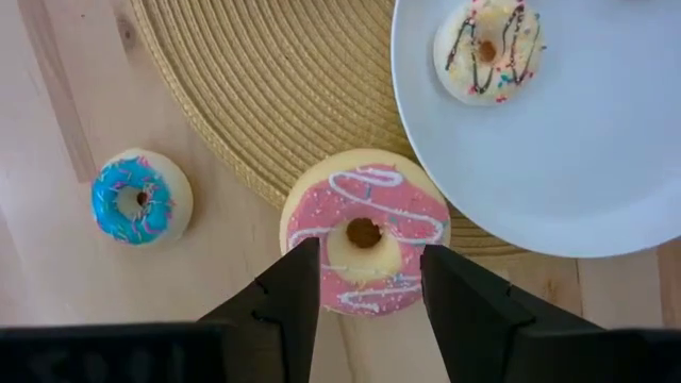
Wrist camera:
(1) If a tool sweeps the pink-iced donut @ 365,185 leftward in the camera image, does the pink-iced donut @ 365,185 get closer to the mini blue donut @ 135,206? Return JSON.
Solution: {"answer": "yes"}
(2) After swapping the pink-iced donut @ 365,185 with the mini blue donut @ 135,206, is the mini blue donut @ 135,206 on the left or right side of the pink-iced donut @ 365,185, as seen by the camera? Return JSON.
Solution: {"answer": "right"}
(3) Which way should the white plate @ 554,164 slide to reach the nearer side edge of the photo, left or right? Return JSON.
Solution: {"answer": "right"}
